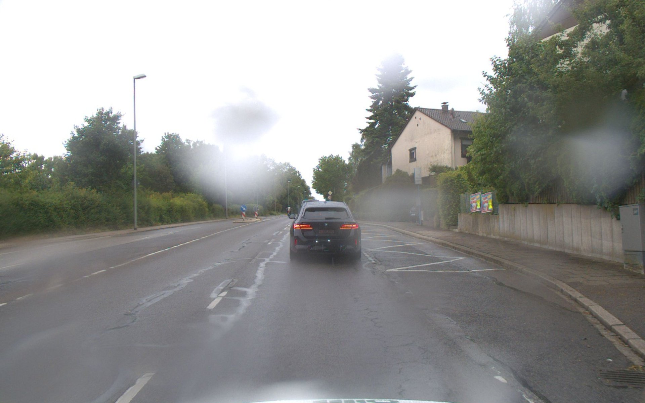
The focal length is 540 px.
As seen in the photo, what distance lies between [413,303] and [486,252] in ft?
25.1

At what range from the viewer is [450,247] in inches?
710

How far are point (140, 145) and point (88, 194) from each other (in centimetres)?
689

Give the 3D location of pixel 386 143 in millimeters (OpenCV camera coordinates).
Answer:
(6891, -6127, 64080)

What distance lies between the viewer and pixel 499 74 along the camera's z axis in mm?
16500

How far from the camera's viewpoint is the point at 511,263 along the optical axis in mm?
12826

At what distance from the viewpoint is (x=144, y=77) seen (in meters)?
38.0

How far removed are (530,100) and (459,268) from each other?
5308mm

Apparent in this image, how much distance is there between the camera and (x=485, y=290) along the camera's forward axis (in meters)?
8.94

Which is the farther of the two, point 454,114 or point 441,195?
point 454,114

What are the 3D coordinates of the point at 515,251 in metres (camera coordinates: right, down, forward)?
(5.03, 1.35, 14.54)

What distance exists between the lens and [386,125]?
6190 cm

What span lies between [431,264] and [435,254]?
283cm

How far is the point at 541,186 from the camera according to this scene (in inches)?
595

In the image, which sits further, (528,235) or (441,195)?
(441,195)

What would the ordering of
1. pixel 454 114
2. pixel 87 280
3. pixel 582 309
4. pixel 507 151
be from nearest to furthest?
1. pixel 582 309
2. pixel 87 280
3. pixel 507 151
4. pixel 454 114

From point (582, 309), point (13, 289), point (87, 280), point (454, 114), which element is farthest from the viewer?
point (454, 114)

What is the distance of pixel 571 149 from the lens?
1304 centimetres

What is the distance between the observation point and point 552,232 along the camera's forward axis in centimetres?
1523

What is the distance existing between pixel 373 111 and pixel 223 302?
55260 mm

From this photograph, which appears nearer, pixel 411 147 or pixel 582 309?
pixel 582 309

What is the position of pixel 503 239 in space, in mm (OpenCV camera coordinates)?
(5978, 1344, 18490)

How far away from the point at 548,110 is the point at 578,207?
266 cm
